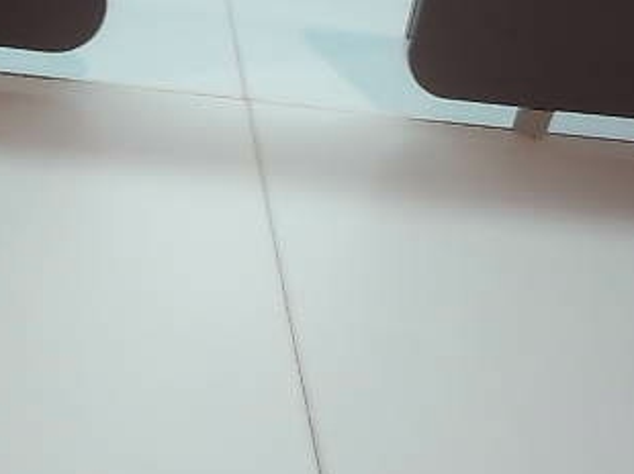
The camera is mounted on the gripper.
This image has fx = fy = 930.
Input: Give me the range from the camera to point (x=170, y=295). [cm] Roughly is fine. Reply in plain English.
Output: The depth is 41cm.
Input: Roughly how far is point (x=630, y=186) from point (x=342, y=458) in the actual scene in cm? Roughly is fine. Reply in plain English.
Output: It's about 35cm.
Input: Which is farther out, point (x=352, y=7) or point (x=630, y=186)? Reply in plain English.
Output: Point (x=352, y=7) is more distant.
